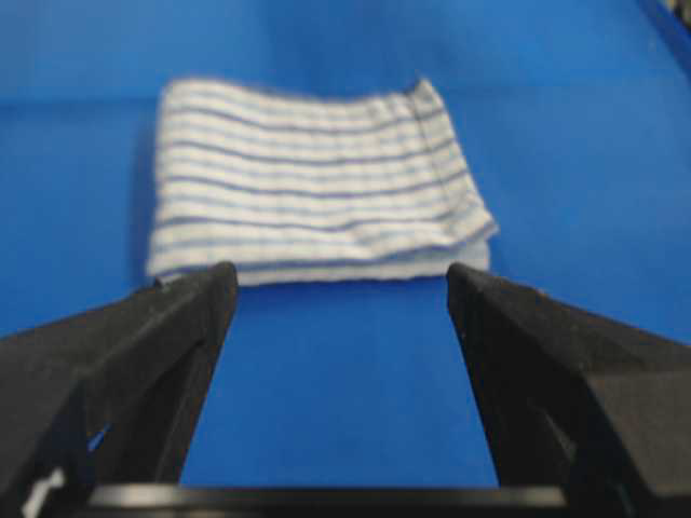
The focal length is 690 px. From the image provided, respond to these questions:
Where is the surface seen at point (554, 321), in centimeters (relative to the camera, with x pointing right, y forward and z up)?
(3.7, 11.5, -1.1)

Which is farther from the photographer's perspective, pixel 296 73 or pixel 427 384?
pixel 296 73

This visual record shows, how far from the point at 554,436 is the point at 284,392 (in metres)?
0.21

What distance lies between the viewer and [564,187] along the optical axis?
41.1 centimetres

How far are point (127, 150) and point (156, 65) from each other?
0.284 ft

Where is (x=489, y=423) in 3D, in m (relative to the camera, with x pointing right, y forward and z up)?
(0.031, 0.135, -0.033)

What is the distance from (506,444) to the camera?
12.8 centimetres

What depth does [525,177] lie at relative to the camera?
0.42 meters

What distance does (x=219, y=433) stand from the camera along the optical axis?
0.31m

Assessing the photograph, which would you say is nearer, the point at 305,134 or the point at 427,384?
the point at 427,384

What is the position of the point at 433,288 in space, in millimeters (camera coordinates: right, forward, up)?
(54, 368, -18)

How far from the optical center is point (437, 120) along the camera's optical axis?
43.3cm

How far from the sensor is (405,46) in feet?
1.63

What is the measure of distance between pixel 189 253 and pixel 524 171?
0.21 metres

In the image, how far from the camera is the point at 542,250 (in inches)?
14.96

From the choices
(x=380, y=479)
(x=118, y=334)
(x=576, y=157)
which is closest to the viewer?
(x=118, y=334)

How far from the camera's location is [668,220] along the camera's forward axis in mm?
397

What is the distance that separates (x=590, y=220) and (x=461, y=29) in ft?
0.64

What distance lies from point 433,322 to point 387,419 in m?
0.06

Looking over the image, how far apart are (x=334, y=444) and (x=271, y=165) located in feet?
0.58

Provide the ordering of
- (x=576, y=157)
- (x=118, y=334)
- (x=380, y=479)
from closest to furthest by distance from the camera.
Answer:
1. (x=118, y=334)
2. (x=380, y=479)
3. (x=576, y=157)

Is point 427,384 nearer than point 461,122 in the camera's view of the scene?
Yes

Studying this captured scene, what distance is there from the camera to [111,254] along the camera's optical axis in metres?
0.38
